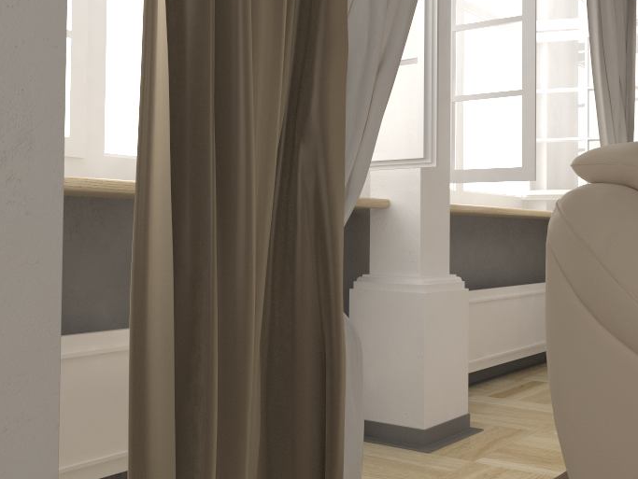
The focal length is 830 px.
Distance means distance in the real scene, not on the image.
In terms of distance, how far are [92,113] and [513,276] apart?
8.29 ft

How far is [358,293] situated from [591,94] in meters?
2.38

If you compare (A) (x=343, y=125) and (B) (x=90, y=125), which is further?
(B) (x=90, y=125)

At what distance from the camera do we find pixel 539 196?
4449mm

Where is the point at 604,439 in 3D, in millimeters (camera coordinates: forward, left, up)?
(1572, -546, -381)

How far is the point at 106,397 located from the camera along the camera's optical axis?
6.71ft

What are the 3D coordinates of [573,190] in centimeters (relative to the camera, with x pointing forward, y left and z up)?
(170, -53, 10)

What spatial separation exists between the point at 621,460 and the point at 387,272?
1.33 metres

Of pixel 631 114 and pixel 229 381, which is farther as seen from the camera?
pixel 631 114

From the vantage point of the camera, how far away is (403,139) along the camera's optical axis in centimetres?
275

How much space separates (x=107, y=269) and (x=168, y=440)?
98 cm

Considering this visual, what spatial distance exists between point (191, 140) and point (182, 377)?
376 millimetres

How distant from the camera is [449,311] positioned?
278 cm

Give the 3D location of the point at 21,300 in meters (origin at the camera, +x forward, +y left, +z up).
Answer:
(0.97, 0.34, -0.07)

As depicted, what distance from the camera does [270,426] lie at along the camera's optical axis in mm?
1633

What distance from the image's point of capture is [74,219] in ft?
6.87

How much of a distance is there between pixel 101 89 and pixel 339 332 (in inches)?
43.4

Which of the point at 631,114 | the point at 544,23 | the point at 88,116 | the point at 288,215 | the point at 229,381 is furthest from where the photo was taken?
the point at 544,23

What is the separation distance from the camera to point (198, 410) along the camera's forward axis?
4.32 ft

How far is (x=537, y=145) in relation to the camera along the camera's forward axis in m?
4.52

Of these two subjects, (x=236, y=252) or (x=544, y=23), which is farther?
(x=544, y=23)

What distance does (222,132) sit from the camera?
4.49ft

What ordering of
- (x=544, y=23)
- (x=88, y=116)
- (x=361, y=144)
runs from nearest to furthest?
(x=361, y=144) → (x=88, y=116) → (x=544, y=23)
